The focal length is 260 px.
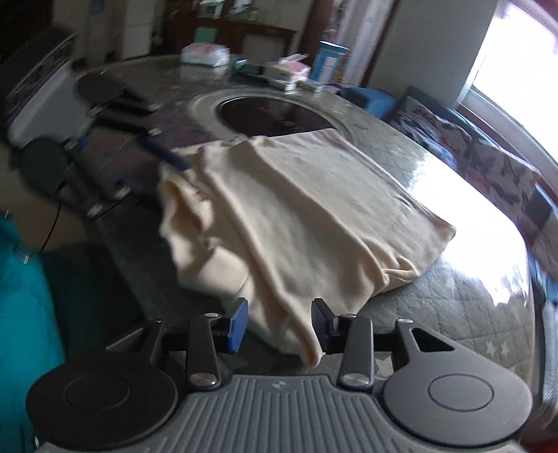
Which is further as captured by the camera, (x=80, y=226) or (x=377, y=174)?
(x=377, y=174)

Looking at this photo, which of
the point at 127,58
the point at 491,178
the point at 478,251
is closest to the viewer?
the point at 478,251

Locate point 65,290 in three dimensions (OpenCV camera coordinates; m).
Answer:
(-0.172, 0.039, 0.152)

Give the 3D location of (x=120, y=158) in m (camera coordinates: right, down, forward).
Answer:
(-0.199, -0.105, 0.267)

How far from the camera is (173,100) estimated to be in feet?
1.316

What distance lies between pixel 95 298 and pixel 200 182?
14.6 cm

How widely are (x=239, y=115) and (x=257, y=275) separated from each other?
0.332 m

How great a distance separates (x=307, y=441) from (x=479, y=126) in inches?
100.46

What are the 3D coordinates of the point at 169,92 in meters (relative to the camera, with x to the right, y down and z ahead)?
(-0.225, -0.308, 0.429)

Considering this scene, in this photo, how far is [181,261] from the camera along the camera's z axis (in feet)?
0.603

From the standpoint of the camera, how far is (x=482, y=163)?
138.2 cm

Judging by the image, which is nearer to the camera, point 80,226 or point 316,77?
point 80,226

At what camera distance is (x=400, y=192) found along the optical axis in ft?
1.171

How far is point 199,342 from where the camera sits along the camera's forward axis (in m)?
0.075

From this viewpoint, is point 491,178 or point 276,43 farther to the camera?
point 276,43

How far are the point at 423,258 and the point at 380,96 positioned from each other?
5.421 ft

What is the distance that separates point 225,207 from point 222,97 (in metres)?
0.354

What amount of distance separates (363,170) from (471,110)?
253.2 cm

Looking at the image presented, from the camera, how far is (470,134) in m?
1.425

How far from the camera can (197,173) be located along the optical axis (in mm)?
252

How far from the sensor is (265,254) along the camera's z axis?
205mm

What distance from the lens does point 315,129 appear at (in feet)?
1.457

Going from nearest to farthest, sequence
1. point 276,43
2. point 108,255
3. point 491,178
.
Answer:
1. point 108,255
2. point 491,178
3. point 276,43
